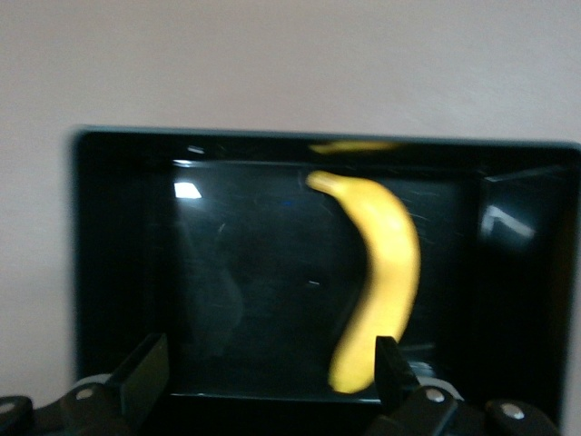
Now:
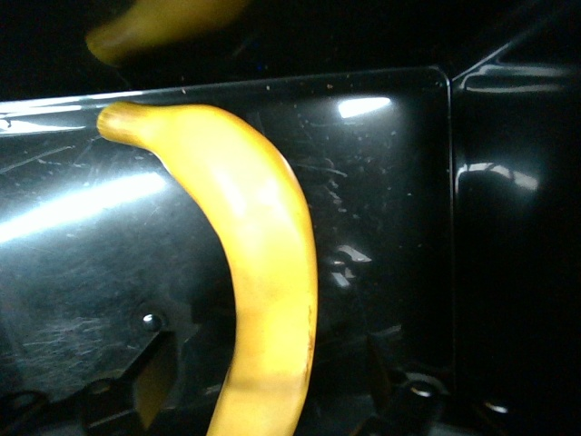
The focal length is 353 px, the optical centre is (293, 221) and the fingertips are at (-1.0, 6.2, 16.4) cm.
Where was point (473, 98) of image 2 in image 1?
[497, 186]
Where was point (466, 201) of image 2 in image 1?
[486, 238]
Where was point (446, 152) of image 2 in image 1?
[477, 213]
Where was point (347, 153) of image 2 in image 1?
[429, 208]
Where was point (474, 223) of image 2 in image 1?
[489, 251]
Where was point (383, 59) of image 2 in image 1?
[453, 165]
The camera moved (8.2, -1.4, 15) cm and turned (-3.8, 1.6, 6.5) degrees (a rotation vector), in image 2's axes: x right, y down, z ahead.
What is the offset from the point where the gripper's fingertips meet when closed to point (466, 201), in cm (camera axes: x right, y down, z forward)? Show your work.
Same point in image 1: (486, 238)
Lens distortion: small
With the camera's turn undone = (486, 238) rotated by (3.8, -1.6, -6.5) degrees = (473, 193)
Shift in y = 193 - 201 = -8 px, too small to triangulate
Depth ≈ 15.8 cm
Right of the camera = (x - centre x) × depth / focal length = (466 - 293) × 15.8 / 353 = 7.7 cm
Down from the camera = (y - centre y) × depth / focal length = (201 - 221) × 15.8 / 353 = -0.9 cm
Offset = (right, down, depth) - fingertips = (7.7, -0.9, 15.8) - (-1.0, 6.2, 16.4) = (8.7, -7.1, -0.6) cm
Between the fingers? no
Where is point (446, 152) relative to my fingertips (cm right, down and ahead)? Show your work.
Same point in image 1: (477, 213)
Lens distortion: small
With the camera's turn undone = (477, 213) rotated by (3.8, -1.6, -6.5) degrees = (462, 170)
Shift in y = 170 - 152 = 18 px
Pixels from centre = 170 - 221 = -51 px
Depth = (focal length × move down - pixels from centre × move ahead) / shift = (353 × (-1.4) - (-51) × 15) / 18 = (-494.2 - (-765)) / 18 = 270.8 / 18 = 15.0 cm
Right of the camera = (x - centre x) × depth / focal length = (446 - 293) × 15.0 / 353 = 6.5 cm
Down from the camera = (y - centre y) × depth / focal length = (152 - 221) × 15.0 / 353 = -2.9 cm
Offset = (right, down, depth) - fingertips = (6.5, -2.9, 15.0) - (-1.0, 6.2, 16.4) = (7.5, -9.1, -1.4) cm
Between the fingers? no
